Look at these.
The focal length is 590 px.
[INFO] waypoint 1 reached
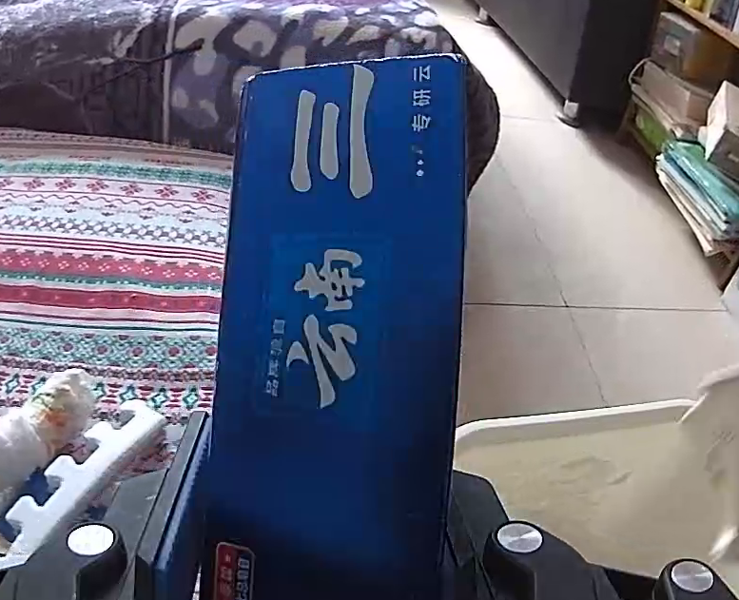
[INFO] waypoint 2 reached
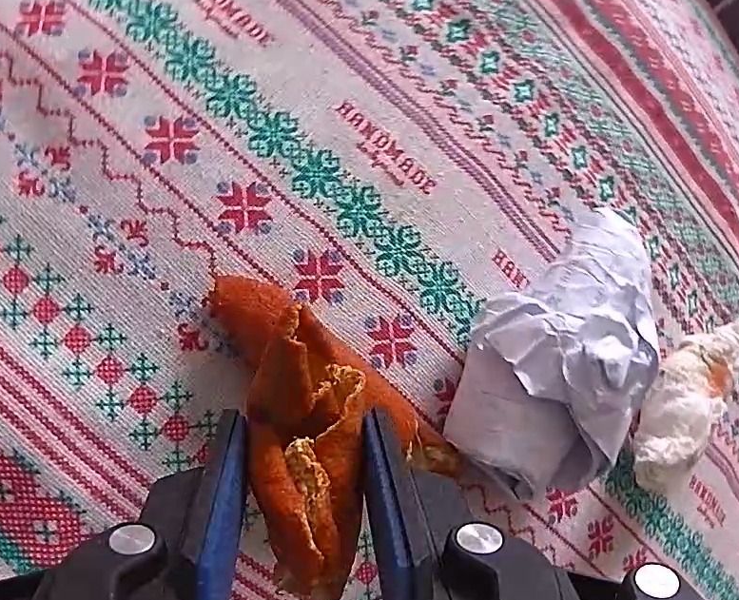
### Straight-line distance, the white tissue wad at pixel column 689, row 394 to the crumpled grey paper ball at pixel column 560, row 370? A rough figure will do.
~0.09 meters.

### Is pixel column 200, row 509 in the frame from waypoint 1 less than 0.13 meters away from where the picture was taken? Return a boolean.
True

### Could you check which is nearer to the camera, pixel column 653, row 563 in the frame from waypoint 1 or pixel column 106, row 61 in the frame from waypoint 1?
Pixel column 653, row 563 in the frame from waypoint 1.

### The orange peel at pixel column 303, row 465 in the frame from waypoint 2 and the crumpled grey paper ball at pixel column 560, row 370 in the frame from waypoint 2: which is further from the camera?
The crumpled grey paper ball.

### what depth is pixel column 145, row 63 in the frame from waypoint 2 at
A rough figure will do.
~0.15 meters.

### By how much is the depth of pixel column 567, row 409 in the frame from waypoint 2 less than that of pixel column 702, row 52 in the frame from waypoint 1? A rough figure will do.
0.78 meters.

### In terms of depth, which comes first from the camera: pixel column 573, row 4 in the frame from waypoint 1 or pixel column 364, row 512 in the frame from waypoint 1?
Pixel column 364, row 512 in the frame from waypoint 1.

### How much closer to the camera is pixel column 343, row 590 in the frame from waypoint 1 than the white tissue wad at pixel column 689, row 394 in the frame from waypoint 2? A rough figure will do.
0.11 meters.

